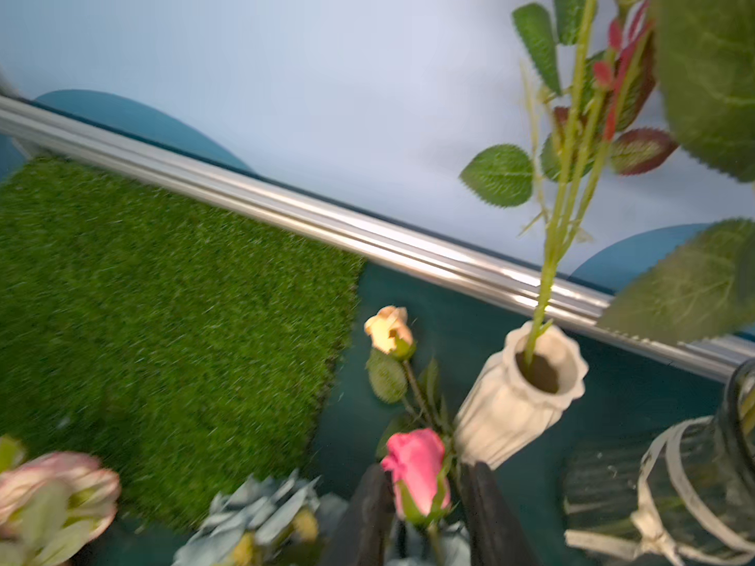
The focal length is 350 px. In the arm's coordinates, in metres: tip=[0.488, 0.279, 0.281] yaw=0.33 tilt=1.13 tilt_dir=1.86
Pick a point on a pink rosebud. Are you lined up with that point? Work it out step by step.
Pink rosebud: at (415, 461)
Going straight down, the gripper lands at: (396, 550)
Offset right in the image ≈ 0.012 m
Offset up in the image ≈ 0.050 m
Image right, in the arm's axes = (cos(yaw), sin(yaw)) = (cos(0.33), sin(0.33)) = (0.946, 0.324)
Image up, in the arm's axes = (-sin(yaw), cos(yaw)) = (-0.324, 0.946)
Move = offset right · image right + offset up · image up = 0.012 · (0.946, 0.324) + 0.050 · (-0.324, 0.946) = (-0.005, 0.051) m
New position = tip + move = (0.488, 0.279) + (-0.005, 0.051) = (0.483, 0.330) m
Distance to move = √((-0.005)² + 0.051²) = 0.051 m
Lined up (within 0.02 m)? 0.051 ≥ 0.02, so no
